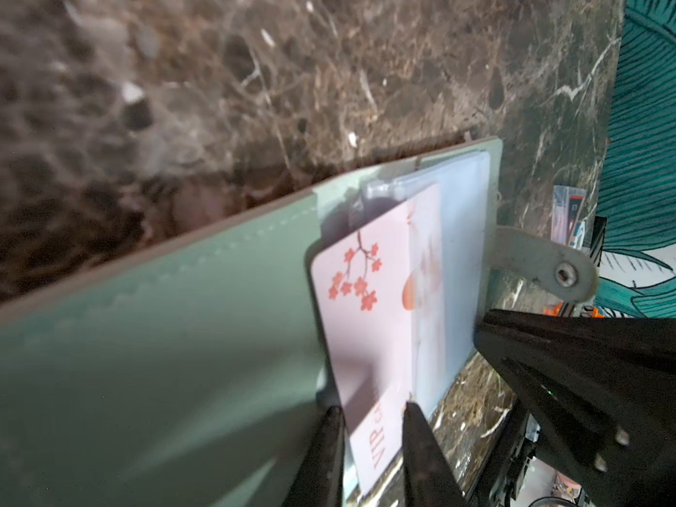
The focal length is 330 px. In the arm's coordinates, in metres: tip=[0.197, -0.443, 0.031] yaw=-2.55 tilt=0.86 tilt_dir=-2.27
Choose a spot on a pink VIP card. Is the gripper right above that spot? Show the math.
Pink VIP card: pixel (365, 274)
Spot straight below the gripper: (357, 416)
Offset right in the picture ≈ 0.001 m
Offset up in the picture ≈ 0.041 m
Picture right, in the arm's axes = (cos(yaw), sin(yaw)) = (cos(-2.55), sin(-2.55)) = (-0.830, -0.558)
Picture up, in the arm's axes = (-sin(yaw), cos(yaw)) = (0.558, -0.830)
Move = offset right × picture right + offset up × picture up = 0.001 × (-0.830, -0.558) + 0.041 × (0.558, -0.830) = (0.022, -0.035) m
New position = tip + move = (0.197, -0.443) + (0.022, -0.035) = (0.219, -0.478) m
Length of the move = √(0.022² + (-0.035)²) = 0.041 m
Lined up (within 0.02 m)? 0.041 ≥ 0.02, so no
